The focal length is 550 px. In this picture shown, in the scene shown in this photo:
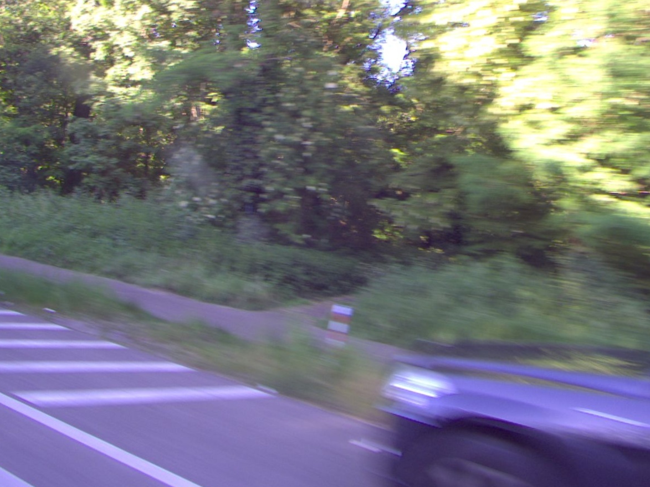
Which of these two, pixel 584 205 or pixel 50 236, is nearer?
pixel 584 205

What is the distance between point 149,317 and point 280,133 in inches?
237

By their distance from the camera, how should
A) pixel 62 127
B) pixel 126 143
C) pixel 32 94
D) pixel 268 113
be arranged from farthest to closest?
pixel 62 127
pixel 32 94
pixel 126 143
pixel 268 113

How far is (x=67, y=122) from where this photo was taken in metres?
23.7

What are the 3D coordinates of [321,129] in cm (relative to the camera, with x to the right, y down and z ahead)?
(-11, -276, 1367)

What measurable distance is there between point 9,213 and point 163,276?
25.1 feet

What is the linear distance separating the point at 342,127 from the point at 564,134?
18.3ft

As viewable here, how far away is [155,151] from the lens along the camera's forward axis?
1972 cm

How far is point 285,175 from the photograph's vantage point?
13.2 meters

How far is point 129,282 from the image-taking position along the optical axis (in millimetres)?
11749

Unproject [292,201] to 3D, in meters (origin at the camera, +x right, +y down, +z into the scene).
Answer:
(-0.79, -0.98, 13.17)

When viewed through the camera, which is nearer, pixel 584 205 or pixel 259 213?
pixel 584 205

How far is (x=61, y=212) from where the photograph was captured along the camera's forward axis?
15425mm

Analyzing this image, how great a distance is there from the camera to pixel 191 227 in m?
13.0

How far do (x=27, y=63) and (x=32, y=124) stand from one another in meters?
2.58

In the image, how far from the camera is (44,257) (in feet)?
43.7

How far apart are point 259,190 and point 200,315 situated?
5028 millimetres

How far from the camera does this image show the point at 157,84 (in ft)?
35.6

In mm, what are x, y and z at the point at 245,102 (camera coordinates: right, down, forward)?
(-1961, -3332, 13381)

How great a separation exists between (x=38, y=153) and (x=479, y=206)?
18.0m

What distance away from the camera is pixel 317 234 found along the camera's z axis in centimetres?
1536

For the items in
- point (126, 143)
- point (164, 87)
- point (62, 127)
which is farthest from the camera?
point (62, 127)

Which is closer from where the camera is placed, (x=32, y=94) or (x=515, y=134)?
(x=515, y=134)
